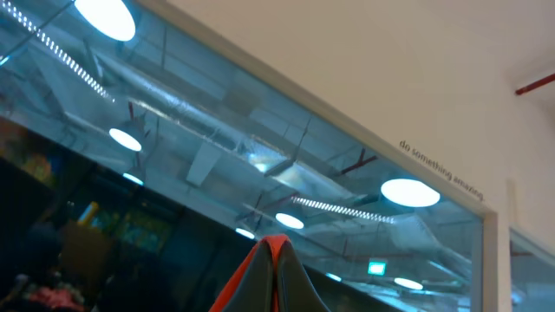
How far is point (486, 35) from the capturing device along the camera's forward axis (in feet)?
4.40

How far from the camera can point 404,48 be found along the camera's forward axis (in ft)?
3.88

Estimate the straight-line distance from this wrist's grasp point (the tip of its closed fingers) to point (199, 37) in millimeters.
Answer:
913

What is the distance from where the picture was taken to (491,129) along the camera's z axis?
4.241 feet

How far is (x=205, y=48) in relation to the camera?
36.68 inches

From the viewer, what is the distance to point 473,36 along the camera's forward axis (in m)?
1.37

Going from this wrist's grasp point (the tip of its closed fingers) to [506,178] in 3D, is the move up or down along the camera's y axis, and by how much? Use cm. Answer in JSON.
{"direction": "down", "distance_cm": 6.2}

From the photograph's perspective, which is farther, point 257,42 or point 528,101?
point 528,101

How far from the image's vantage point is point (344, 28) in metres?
1.06

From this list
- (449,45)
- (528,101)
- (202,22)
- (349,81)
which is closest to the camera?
(202,22)

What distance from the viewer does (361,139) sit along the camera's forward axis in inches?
40.69

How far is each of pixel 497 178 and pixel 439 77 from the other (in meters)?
0.51

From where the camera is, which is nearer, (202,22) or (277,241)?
(277,241)

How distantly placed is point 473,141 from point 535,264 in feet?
2.33

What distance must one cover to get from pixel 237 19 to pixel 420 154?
0.81 m

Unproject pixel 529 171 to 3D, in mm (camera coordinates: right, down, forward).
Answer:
(1201, 69, 1331)

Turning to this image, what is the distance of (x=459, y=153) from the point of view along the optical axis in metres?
1.15

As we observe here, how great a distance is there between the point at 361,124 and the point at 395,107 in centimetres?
19.5

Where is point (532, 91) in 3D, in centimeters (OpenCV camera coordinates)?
(133.9, -34.4, 146.9)

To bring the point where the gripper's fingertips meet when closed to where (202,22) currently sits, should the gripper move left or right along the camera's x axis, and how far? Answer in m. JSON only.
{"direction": "left", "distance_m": 0.223}

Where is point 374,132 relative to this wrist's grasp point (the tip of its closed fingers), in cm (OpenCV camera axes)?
(33.9, -12.0, 89.5)

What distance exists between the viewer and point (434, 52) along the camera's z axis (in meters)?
1.26

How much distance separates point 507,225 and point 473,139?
383mm

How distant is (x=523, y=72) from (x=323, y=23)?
116.6 centimetres

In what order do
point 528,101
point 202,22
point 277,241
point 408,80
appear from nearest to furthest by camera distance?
point 277,241 < point 202,22 < point 408,80 < point 528,101

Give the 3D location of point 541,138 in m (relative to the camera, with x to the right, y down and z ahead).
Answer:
(1.378, -0.097, 1.457)

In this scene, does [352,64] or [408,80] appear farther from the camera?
[408,80]
